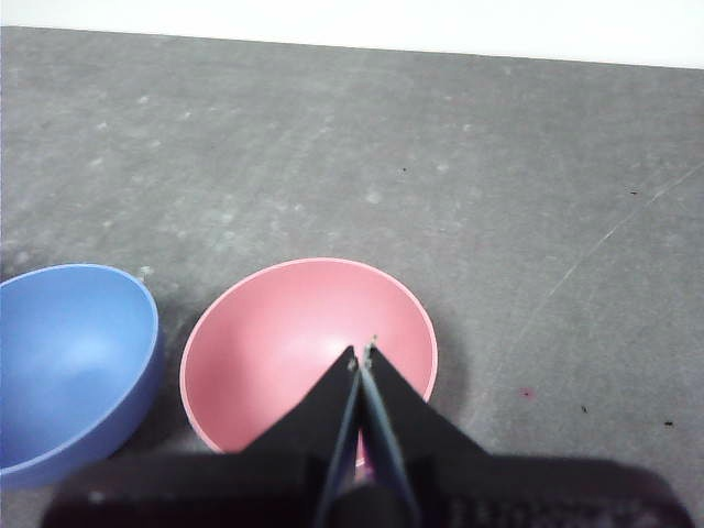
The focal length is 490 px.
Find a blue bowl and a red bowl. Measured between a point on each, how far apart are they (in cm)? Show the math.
Blue bowl: pixel (81, 354), depth ≈ 36.5 cm
Red bowl: pixel (265, 341), depth ≈ 35.2 cm
Gap in the image plane ≈ 13.7 cm
Depth gap = 36.5 - 35.2 = 1.3 cm
Straight-line distance = √(gap in the image plane² + depth gap²) = √(13.7² + 1.3²) = 13.8 cm
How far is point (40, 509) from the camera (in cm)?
30.6
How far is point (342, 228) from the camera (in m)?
0.472
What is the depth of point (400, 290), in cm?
32.4
